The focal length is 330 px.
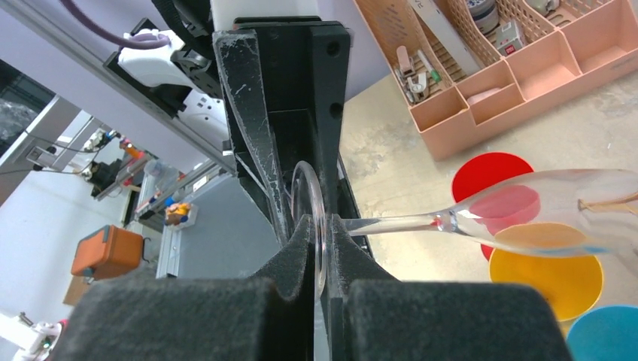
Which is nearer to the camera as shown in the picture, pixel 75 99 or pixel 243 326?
pixel 243 326

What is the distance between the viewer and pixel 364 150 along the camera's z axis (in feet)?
2.30

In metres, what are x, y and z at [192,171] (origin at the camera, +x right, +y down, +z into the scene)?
(-0.447, -0.050, 1.096)

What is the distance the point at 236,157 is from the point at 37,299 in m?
2.67

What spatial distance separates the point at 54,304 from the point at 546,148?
2.81 m

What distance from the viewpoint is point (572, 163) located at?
462 millimetres

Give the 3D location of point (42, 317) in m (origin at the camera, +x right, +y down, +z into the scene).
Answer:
(-1.787, 0.830, 2.042)

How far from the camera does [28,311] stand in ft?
6.55

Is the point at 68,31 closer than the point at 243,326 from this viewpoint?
No

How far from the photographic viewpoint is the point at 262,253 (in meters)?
0.70

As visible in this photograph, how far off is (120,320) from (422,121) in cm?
58.9

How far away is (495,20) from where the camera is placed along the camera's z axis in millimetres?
636

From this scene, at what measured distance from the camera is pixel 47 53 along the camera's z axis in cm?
73.9

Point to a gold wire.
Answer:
[606,204]

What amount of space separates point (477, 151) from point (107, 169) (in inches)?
62.67

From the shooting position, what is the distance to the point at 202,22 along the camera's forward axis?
229 millimetres

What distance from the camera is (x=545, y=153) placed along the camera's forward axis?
490 mm

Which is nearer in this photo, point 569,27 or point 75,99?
point 569,27

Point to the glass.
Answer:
(399, 222)
